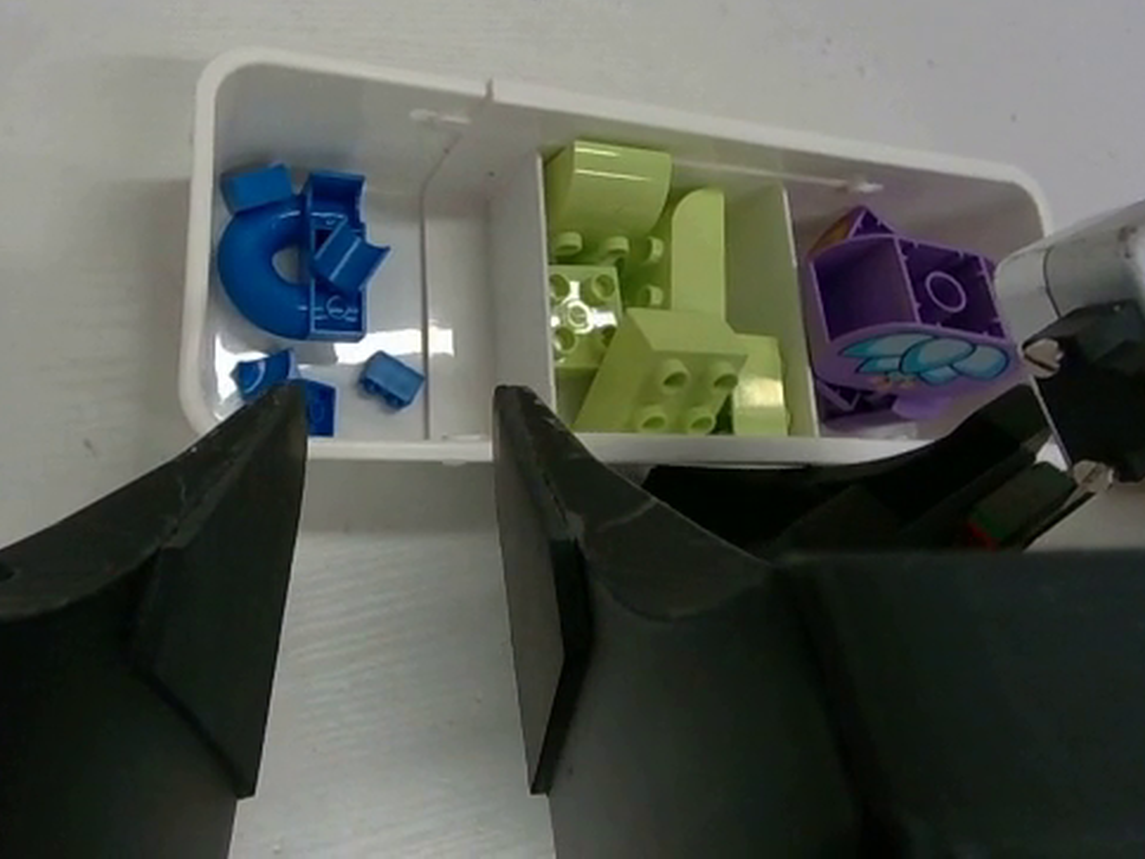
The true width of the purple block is sixty-four millimetres.
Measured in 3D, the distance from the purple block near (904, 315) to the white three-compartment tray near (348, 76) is one hundred sixty-six millimetres.
